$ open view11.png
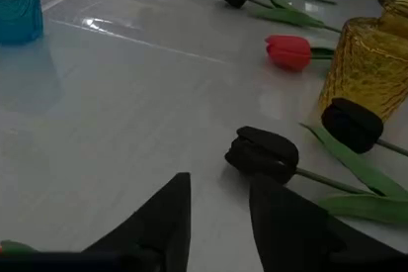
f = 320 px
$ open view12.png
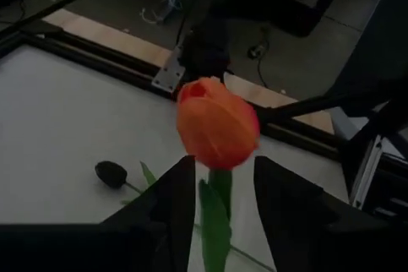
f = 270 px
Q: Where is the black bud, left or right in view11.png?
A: right
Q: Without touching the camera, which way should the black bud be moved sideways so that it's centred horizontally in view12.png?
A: right
